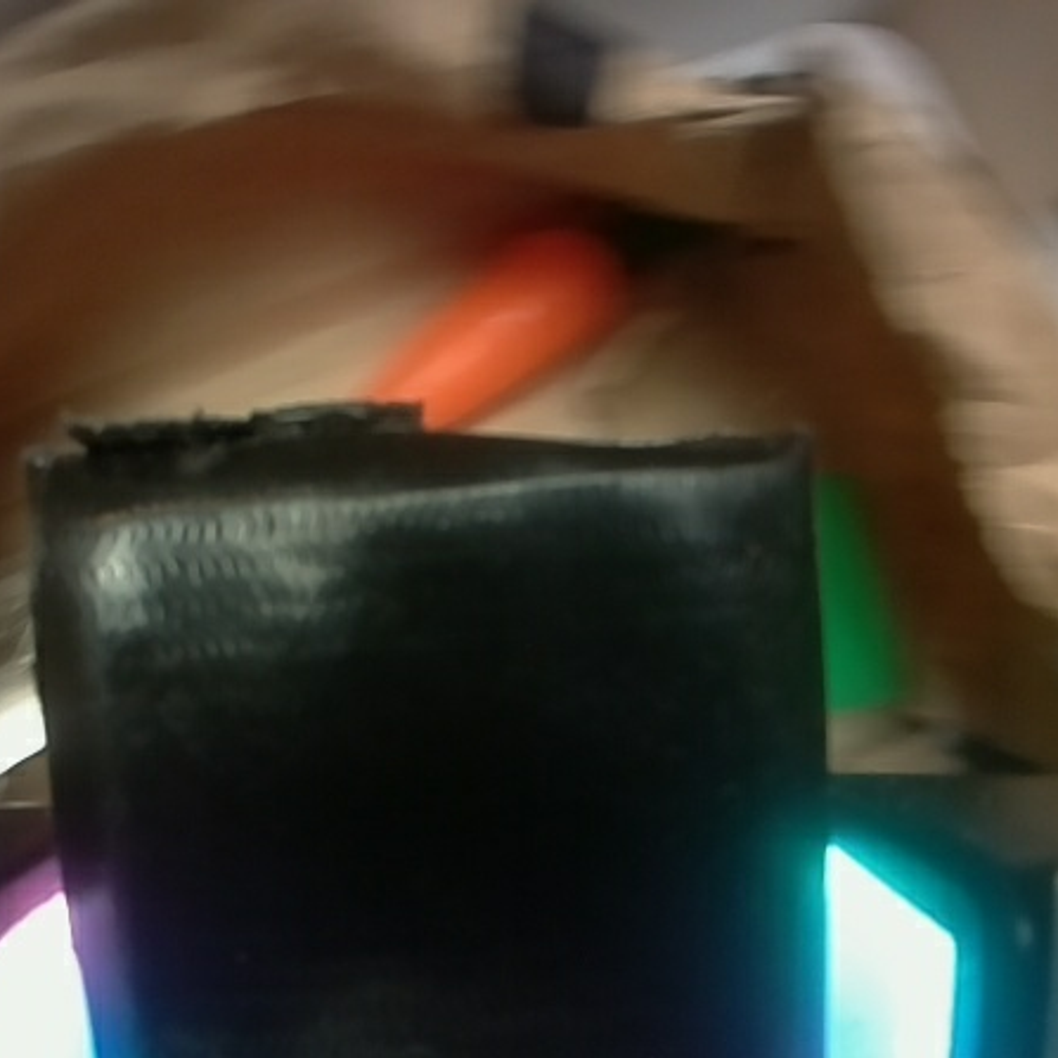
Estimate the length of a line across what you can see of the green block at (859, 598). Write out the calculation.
Physical size ≈ 5.7 cm
Edge pixels: (853, 493), (866, 711)
Size in the image = √((866 − 853)² + (711 − 493)²) = 218 px
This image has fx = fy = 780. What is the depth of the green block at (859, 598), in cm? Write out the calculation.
Depth = focal length × physical size ÷ size in the image = 780 × 5.7 ÷ 218 = 20.4 cm
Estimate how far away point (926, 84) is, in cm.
20.0
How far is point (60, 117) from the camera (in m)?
0.13
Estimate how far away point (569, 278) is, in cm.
19.1
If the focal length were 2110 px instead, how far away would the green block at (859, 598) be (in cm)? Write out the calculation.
Depth = focal length × physical size ÷ size in the image = 2110 × 5.7 ÷ 218 = 55.2 cm
